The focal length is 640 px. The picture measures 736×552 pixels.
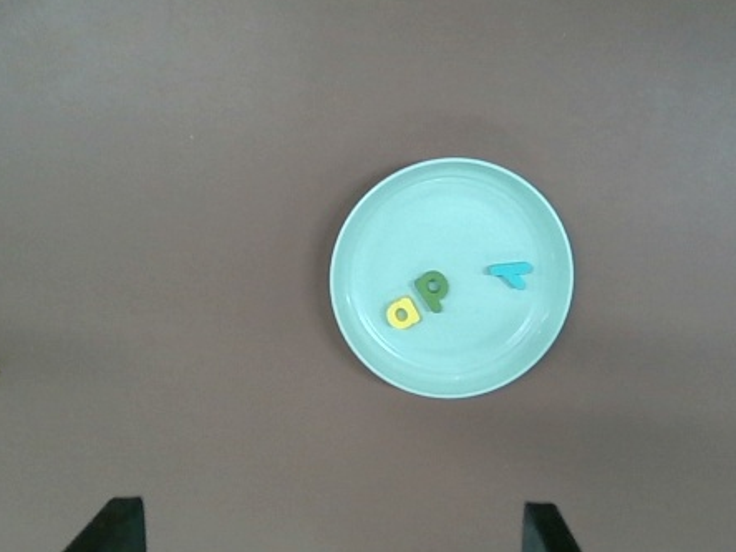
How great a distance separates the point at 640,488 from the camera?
1.894ft

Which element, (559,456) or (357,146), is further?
(559,456)

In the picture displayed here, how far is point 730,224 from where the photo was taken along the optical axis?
1.758ft

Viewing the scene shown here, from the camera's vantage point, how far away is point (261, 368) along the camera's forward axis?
55.9 cm

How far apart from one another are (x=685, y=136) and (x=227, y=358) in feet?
1.404

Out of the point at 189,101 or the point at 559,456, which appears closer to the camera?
the point at 189,101

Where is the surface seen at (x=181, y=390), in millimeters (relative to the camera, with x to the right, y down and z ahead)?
(-163, 100, 562)

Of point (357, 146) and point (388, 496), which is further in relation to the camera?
point (388, 496)

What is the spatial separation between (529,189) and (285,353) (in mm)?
246

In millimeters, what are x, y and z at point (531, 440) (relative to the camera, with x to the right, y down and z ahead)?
(146, 147, 570)

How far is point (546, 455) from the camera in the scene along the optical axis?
572 mm

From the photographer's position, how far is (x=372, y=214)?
0.522m

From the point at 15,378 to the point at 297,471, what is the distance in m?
0.259

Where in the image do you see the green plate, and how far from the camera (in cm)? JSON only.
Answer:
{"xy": [453, 206], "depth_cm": 52.8}

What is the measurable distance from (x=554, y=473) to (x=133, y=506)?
1.641ft

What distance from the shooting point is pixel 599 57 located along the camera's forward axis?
20.18 inches

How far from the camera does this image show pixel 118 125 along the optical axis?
0.522m

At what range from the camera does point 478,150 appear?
526mm
